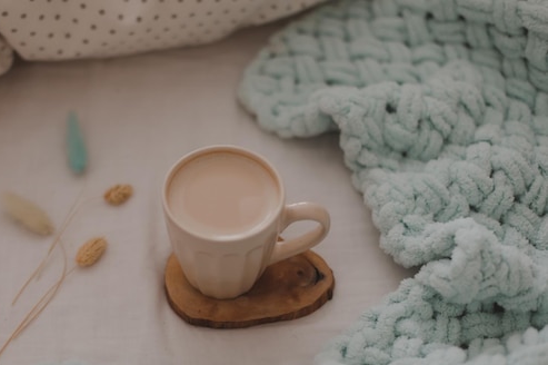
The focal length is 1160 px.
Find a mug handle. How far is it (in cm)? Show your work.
Position in the image: (306, 237)
Opposite edges: (270, 264), (320, 207)
Apparent size = √((320 - 270)² + (264 - 207)²) = 76 px
True size ≈ 5.4 cm
Depth = focal length × true size / apparent size = 1160 × 5.4 / 76 = 82.4 cm
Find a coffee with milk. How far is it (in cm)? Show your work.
Position in the image: (222, 195)
Opposite edges: (167, 197), (279, 191)
Apparent size = √((279 - 167)² + (197 - 191)²) = 112 px
True size ≈ 7.9 cm
Depth = focal length × true size / apparent size = 1160 × 7.9 / 112 = 81.8 cm
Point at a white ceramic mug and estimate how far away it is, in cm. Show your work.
Position in the image: (231, 219)
Opposite edges: (167, 175), (287, 257)
Apparent size = √((287 - 167)² + (257 - 175)²) = 145 px
True size ≈ 10.1 cm
Depth = focal length × true size / apparent size = 1160 × 10.1 / 145 = 80.8 cm
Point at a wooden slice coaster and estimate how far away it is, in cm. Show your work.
Position in the image: (260, 301)
Opposite edges: (171, 305), (334, 285)
Apparent size = √((334 - 171)² + (305 - 285)²) = 164 px
True size ≈ 11.9 cm
Depth = focal length × true size / apparent size = 1160 × 11.9 / 164 = 84.2 cm
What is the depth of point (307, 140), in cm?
93.5
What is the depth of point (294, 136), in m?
0.93
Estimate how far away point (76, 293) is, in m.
0.86
